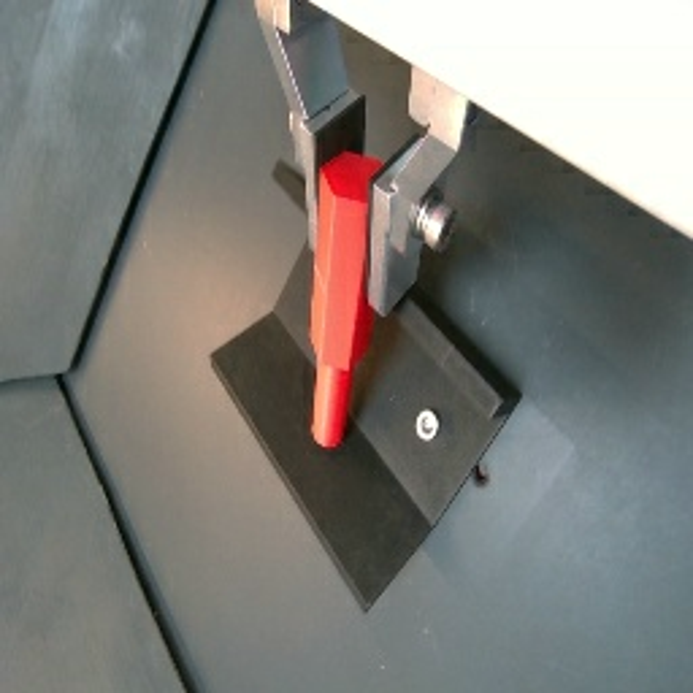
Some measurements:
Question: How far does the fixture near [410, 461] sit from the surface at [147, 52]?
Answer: 26.2 cm

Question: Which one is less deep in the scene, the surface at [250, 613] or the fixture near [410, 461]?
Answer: the fixture near [410, 461]

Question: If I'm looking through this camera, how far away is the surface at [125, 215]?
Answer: 32.2 cm

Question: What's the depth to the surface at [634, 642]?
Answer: 15.3 cm

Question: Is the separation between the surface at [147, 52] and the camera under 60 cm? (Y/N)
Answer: Y

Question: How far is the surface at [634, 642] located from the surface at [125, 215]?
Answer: 35.6 cm

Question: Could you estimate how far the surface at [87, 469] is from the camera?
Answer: 32.2 cm

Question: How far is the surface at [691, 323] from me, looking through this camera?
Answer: 14.9 cm

